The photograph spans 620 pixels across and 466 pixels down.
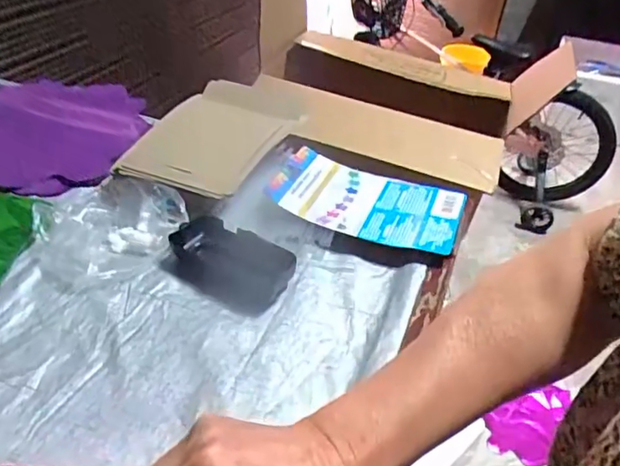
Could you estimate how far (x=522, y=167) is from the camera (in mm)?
2199

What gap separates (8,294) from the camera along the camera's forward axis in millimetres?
439

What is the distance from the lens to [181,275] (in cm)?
47.8

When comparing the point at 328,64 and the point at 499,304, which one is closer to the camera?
the point at 499,304

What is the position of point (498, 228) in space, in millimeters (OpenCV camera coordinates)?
(637, -16, 1862)

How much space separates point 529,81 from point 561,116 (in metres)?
0.705

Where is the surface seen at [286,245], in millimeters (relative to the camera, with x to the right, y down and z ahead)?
(-21, 11, 508)

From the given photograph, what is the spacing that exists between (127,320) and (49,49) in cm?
130.0

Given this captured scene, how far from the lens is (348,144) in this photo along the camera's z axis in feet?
3.322

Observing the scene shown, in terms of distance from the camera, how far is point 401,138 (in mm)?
1051

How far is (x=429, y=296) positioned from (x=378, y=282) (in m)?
0.047

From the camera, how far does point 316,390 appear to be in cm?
39.2

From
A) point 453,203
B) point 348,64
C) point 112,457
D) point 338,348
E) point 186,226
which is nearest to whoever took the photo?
point 112,457

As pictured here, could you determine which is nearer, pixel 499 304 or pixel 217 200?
pixel 499 304

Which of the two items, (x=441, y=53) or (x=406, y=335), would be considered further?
(x=441, y=53)

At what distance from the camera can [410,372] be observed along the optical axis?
0.329m

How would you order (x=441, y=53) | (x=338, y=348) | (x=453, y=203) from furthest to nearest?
(x=441, y=53) > (x=453, y=203) > (x=338, y=348)

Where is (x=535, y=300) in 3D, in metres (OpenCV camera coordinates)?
(0.139, 0.042, 0.339)

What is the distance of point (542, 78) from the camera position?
1351 mm

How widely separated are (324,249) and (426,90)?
36.66 inches

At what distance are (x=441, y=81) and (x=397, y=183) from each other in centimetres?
80.0

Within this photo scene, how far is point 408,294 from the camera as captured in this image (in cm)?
45.6

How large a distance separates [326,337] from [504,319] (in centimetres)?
14.4
